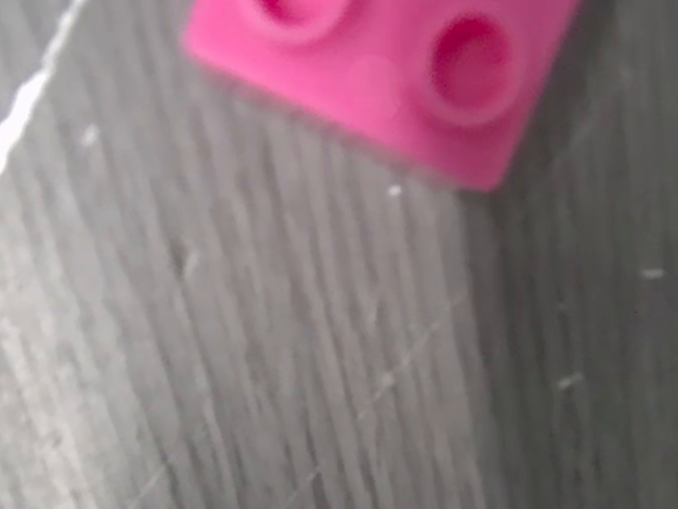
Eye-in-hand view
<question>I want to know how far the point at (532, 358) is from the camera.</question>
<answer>8.7 cm, roughly.</answer>
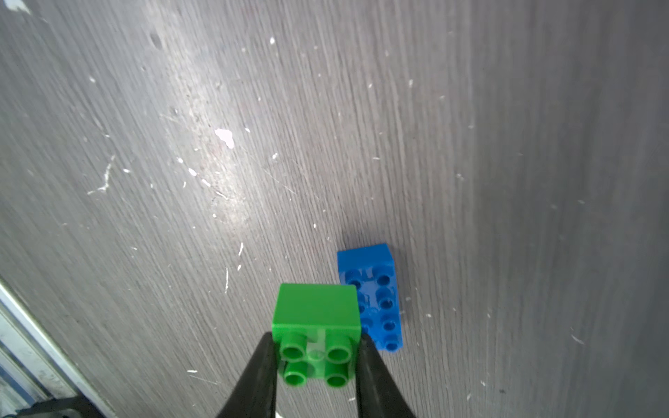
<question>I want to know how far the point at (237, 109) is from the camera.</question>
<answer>12.3 cm, roughly.</answer>
